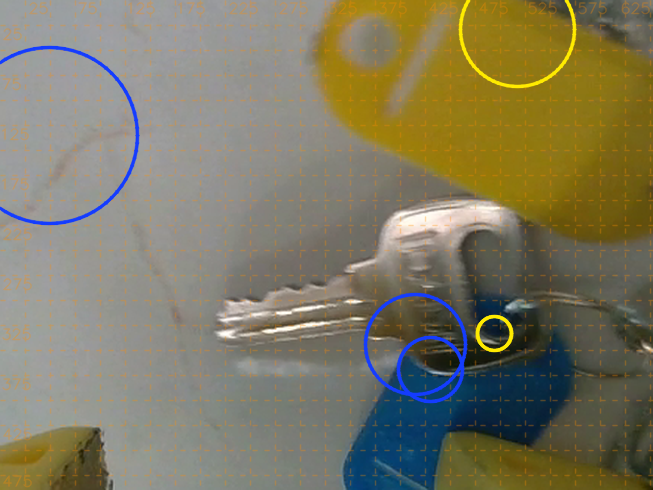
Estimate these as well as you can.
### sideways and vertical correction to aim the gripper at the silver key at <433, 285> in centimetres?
Before approaching the silver key at <433, 285>, the arm must first move 2.3 centimeters to the right and 3.0 centimeters up.

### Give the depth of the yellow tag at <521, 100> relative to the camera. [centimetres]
The distance from the camera to the yellow tag at <521, 100> is 6.5 centimeters.

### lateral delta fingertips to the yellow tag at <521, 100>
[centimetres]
Taken left-right from the claw, the yellow tag at <521, 100> is located 2.7 centimeters to the right.

